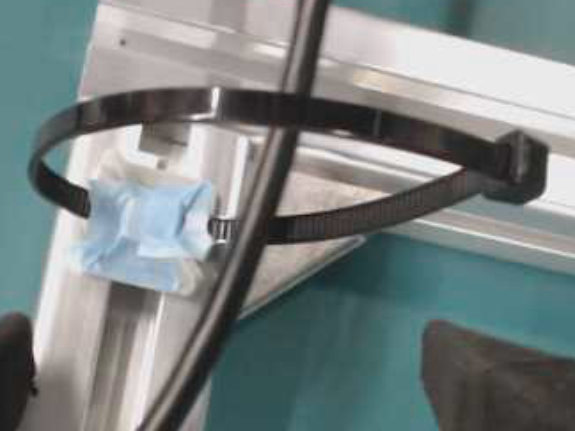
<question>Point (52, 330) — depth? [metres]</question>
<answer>0.180</answer>
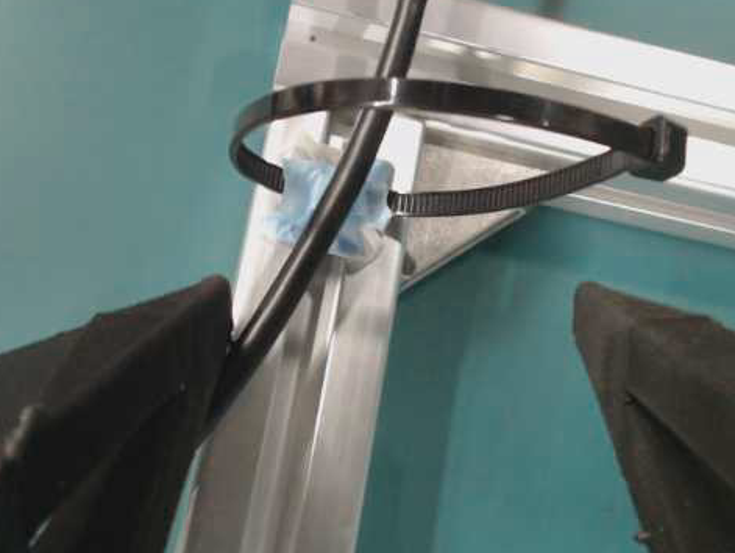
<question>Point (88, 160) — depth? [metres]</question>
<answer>0.212</answer>
